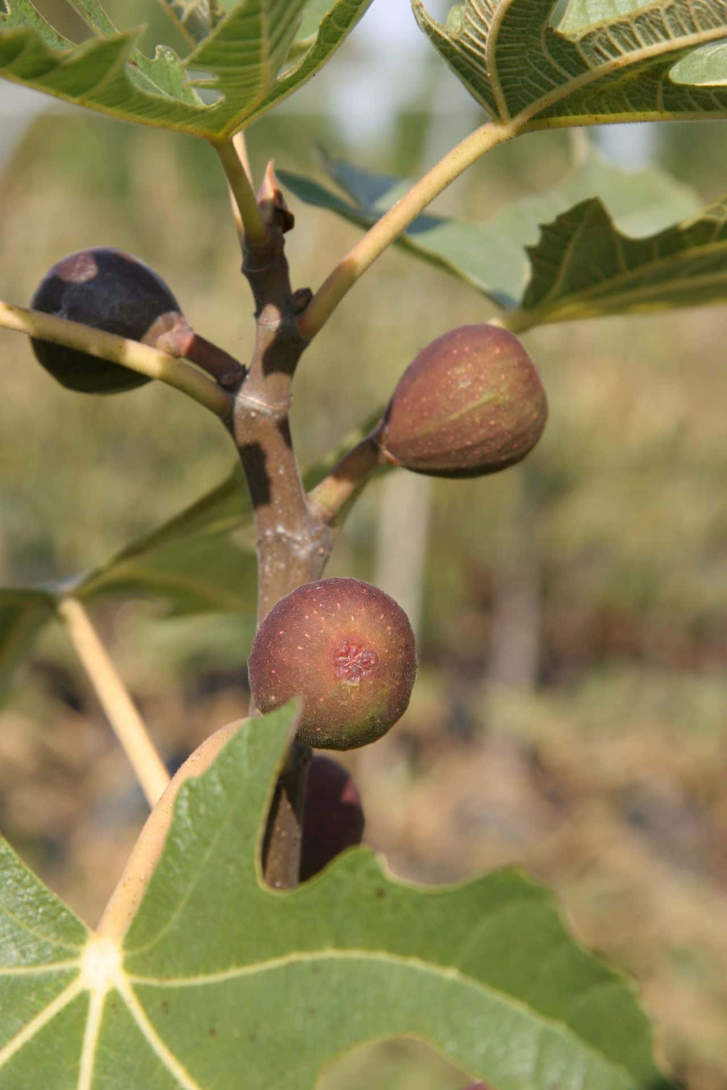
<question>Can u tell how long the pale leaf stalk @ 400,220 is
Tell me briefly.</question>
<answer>About 6.6 cm.</answer>
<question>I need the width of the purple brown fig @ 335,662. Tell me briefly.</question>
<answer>Maybe 3.5 cm.</answer>
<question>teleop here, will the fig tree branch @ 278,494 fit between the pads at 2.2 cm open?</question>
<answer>Yes</answer>
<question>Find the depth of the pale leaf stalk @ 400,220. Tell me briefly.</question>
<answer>34.9 cm, roughly.</answer>
